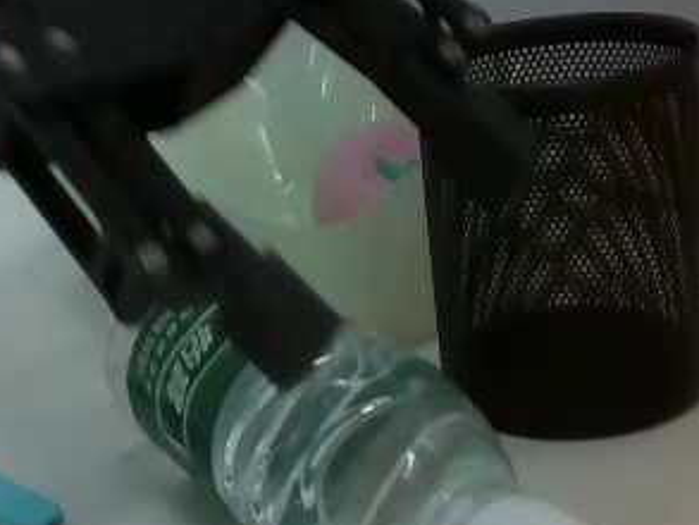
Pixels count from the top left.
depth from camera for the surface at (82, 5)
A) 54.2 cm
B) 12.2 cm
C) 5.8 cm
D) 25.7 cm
D

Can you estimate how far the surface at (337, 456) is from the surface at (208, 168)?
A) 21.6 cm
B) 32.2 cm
B

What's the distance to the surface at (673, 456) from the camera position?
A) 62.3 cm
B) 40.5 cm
B

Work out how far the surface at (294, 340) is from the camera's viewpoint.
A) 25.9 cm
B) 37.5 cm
A

